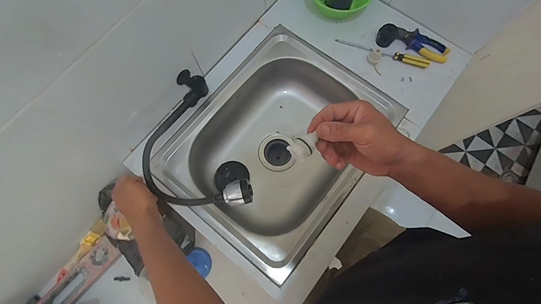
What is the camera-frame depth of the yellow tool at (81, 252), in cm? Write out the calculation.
Edges: (103, 222), (58, 282)
Actual span parallel to the image plane ≈ 19.1 cm
Span in the image = √((103 - 58)² + (282 - 222)²) = 75 px
Focal length ≈ 260 px
Distance = focal length × actual span / span in the image = 260 × 19.1 / 75 = 66.2 cm
